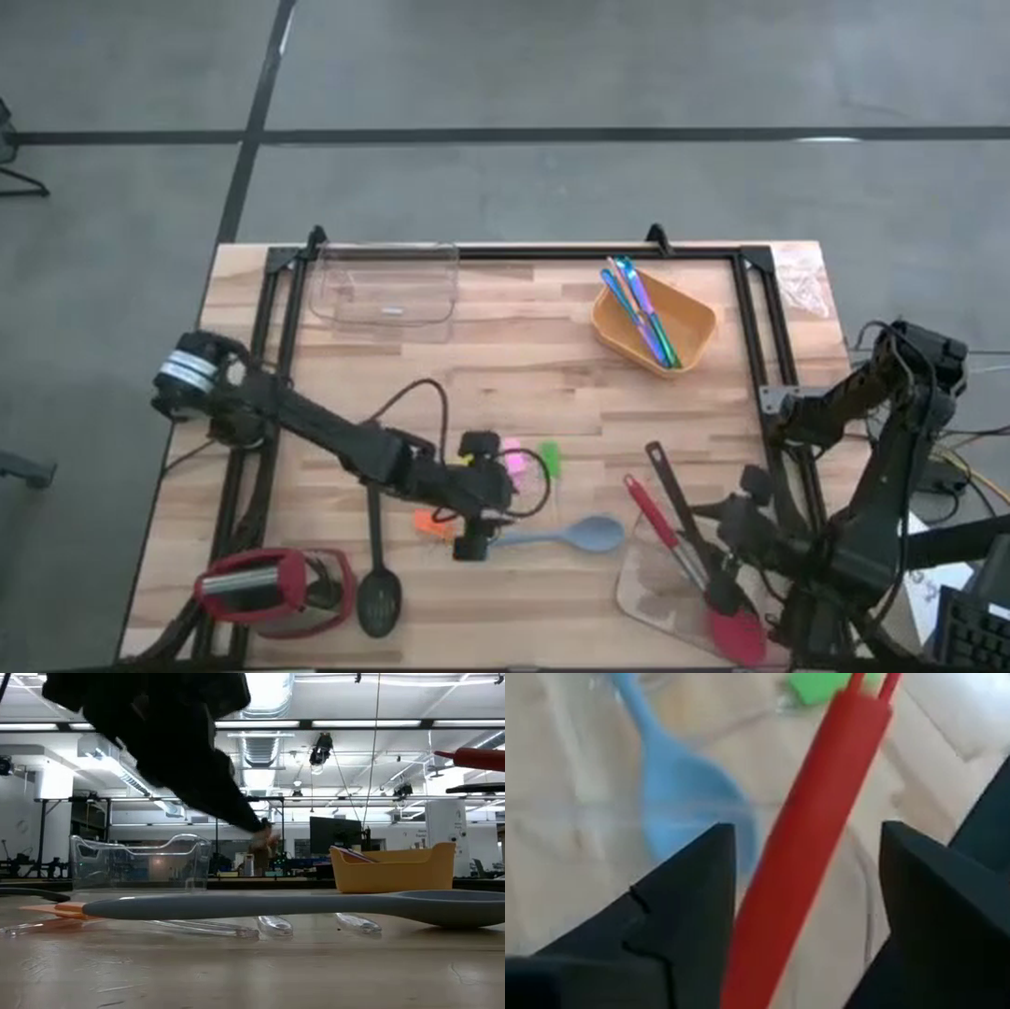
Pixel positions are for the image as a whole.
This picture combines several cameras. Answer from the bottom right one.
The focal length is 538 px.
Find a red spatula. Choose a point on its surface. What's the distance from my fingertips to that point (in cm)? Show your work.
Where the fingertips would meet: pixel (823, 855), depth: about 10.9 cm
Red spatula: pixel (797, 837), depth: about 17.5 cm
Ahead = object depth - fingertip depth = 17.5 - 10.9 = 6.6 cm
Right of the fingertips: about -0.2 cm
Down from the fingertips: about 0.5 cm
Distance = sqrt(ahead^2 + right^2 + down^2) = sqrt(6.6^2 + (-0.2)^2 + 0.5^2) = 6.6 cm
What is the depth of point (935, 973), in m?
0.08
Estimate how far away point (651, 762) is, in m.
0.30
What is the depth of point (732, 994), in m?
0.17
